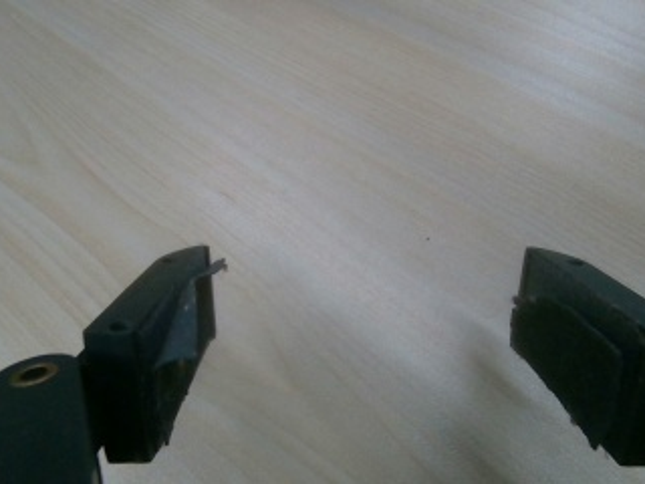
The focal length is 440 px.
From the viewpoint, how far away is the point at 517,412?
0.372 ft

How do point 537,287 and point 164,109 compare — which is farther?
point 164,109

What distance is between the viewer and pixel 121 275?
0.140m

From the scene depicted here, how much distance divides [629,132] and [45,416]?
17.8 cm

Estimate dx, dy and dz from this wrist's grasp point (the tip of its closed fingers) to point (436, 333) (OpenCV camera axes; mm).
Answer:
(23, 20, 12)

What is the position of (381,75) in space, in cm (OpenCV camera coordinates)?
(2.3, -6.4, 16.9)

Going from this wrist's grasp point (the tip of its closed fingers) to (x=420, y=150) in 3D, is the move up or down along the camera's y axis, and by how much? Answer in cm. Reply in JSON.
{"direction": "up", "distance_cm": 3.8}

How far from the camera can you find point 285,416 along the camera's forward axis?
11.8 centimetres

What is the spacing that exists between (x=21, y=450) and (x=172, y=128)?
137mm

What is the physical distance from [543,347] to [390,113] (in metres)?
0.103

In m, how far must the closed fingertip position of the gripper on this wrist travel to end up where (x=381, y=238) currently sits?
0.029

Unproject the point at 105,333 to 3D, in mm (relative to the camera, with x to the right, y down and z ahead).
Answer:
(-32, 13, 64)

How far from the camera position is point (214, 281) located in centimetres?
13.7

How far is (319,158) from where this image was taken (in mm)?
154

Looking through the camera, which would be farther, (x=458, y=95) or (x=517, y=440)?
(x=458, y=95)

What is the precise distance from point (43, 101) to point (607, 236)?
0.702 ft

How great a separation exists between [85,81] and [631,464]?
0.697 feet

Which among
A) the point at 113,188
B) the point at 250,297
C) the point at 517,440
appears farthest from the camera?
the point at 113,188

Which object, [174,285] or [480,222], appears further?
[480,222]

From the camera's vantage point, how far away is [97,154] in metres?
0.164

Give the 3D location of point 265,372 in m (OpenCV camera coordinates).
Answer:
(-0.016, 0.037, 0.123)

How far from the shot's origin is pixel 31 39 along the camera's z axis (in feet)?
0.650

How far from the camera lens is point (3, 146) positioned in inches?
6.69

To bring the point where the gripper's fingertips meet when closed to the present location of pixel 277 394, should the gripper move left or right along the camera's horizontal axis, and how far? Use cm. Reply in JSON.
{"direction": "left", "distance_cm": 2.2}

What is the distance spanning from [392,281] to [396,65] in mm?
90

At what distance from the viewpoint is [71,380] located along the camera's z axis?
0.061 m

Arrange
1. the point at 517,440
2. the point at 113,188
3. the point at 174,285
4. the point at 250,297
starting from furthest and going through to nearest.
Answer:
the point at 113,188 > the point at 250,297 > the point at 517,440 > the point at 174,285
